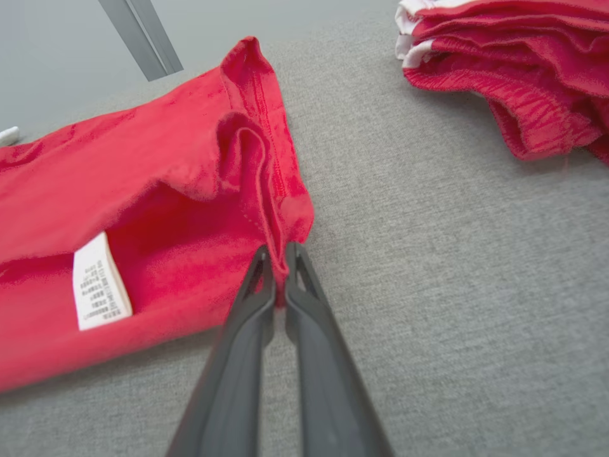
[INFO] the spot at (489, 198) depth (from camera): 14.9 centimetres.
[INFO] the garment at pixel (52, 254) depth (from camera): 14.8 centimetres.
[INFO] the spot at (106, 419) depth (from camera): 11.9 centimetres.
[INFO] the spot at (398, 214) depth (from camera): 15.1 centimetres.
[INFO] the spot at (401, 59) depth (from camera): 22.1 centimetres.
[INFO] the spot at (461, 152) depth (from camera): 16.6 centimetres.
